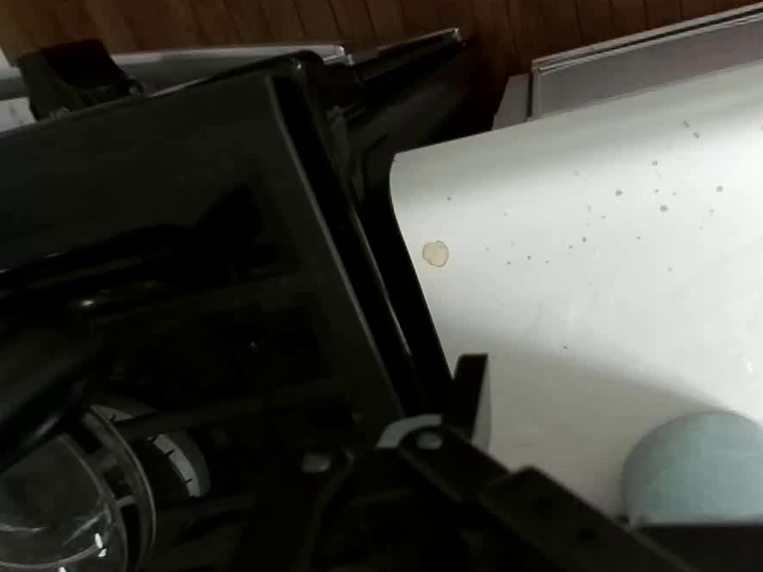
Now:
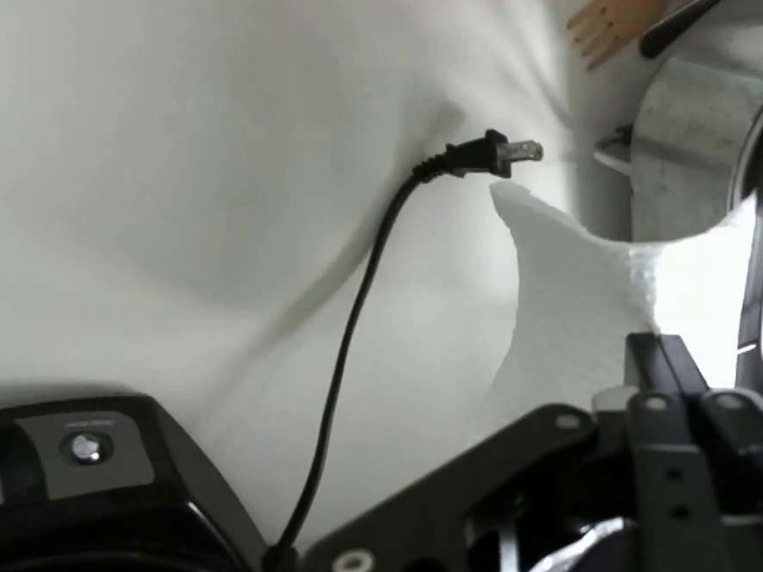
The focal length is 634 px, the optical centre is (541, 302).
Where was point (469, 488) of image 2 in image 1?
on the gripper
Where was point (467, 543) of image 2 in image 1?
on the gripper
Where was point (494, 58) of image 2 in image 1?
out of view
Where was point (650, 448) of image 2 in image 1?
on the gripper
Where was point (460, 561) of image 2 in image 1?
on the gripper
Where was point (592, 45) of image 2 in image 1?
out of view
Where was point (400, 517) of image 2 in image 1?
on the gripper
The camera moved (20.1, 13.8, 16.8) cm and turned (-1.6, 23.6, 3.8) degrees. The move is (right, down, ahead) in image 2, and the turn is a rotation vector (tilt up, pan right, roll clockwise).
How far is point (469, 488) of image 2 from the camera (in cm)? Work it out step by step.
Match in image 1: it moves with the camera, so can't triangulate
Depth by eye: about 10.0 cm
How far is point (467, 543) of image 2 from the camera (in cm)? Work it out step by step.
Match in image 1: it moves with the camera, so can't triangulate
Depth by eye: about 9.3 cm
